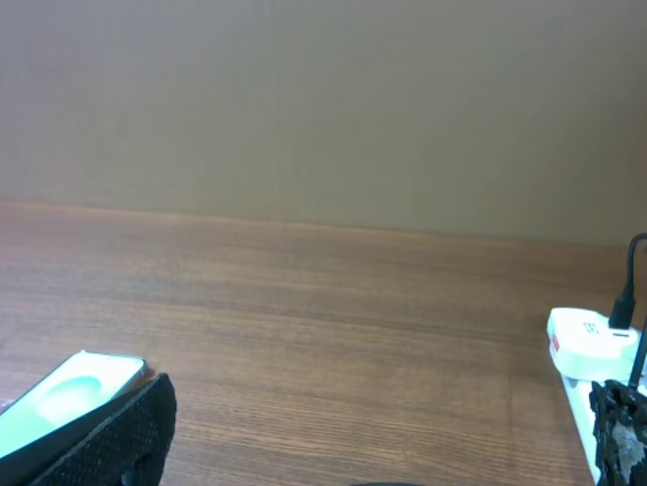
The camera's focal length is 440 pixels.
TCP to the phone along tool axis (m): 0.192
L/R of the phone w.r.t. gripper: left
